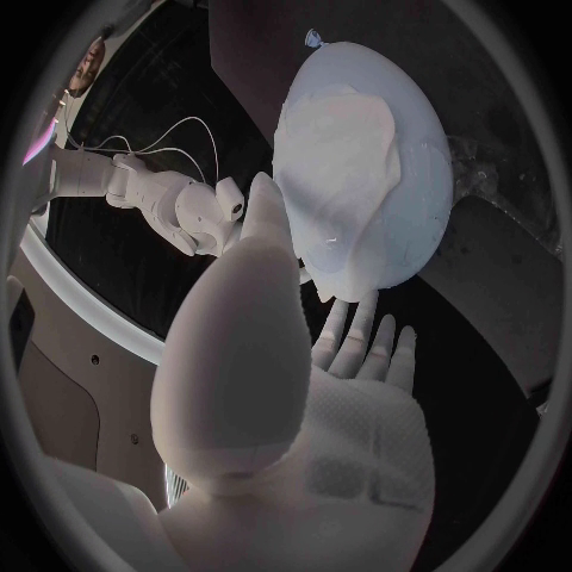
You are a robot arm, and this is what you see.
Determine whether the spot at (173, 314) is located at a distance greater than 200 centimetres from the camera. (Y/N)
N

